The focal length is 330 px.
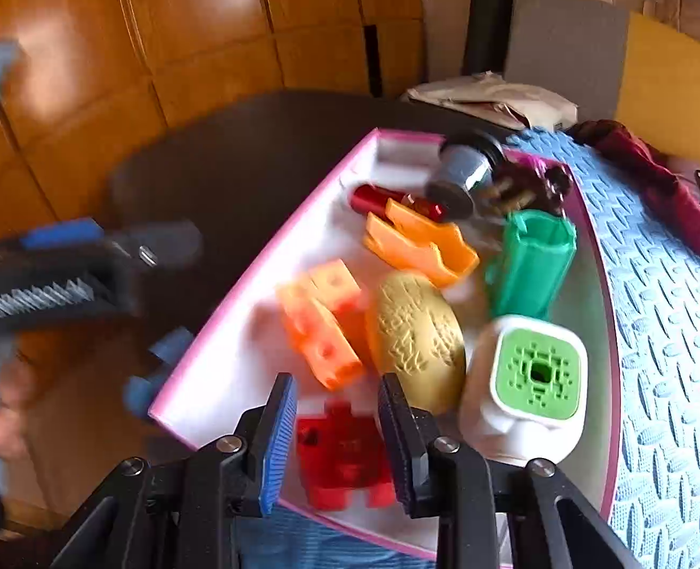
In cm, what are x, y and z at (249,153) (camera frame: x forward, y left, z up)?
(42.5, 14.1, 18.7)

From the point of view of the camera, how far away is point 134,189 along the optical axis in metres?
0.429

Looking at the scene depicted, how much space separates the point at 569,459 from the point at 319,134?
0.469m

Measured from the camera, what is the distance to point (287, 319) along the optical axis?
161 mm

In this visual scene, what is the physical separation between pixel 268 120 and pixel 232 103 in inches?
12.90

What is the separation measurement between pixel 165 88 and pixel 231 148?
1.504 feet

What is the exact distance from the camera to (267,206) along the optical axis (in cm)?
30.5

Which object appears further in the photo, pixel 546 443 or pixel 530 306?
pixel 530 306

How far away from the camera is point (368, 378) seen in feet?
0.501

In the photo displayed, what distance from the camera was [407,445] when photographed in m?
0.076

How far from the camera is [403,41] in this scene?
3.513 ft

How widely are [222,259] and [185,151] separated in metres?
0.384

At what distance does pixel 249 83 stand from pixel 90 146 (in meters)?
0.489

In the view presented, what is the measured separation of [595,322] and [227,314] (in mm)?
195

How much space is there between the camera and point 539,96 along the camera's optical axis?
21.53 inches

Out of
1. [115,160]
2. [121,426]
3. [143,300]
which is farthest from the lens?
[115,160]

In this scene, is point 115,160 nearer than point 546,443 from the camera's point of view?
No

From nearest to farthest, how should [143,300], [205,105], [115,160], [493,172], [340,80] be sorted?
1. [493,172]
2. [143,300]
3. [115,160]
4. [205,105]
5. [340,80]

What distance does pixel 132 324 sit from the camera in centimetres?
20.9

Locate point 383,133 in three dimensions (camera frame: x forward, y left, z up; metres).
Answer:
(0.294, -0.034, 0.147)

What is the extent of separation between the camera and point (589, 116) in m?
0.650

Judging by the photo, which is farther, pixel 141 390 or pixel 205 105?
pixel 205 105

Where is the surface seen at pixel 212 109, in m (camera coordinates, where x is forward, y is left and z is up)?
(0.776, 0.385, 0.501)
